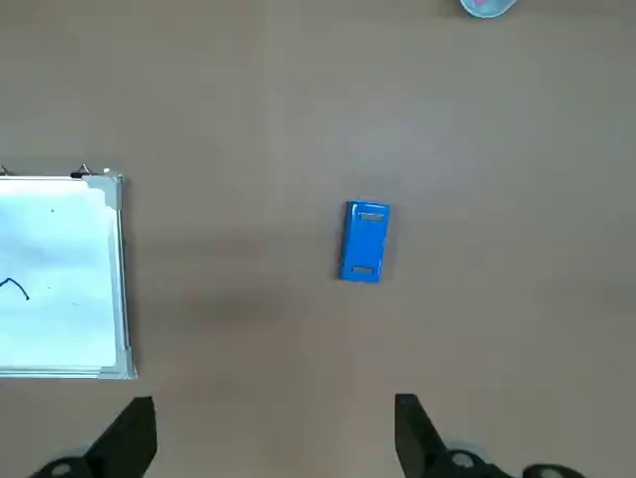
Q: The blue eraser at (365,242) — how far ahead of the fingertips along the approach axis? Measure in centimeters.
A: 40 cm
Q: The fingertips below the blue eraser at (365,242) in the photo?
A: yes
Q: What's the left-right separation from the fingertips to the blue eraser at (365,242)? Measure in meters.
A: 0.09 m to the right
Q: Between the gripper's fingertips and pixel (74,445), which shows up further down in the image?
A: pixel (74,445)
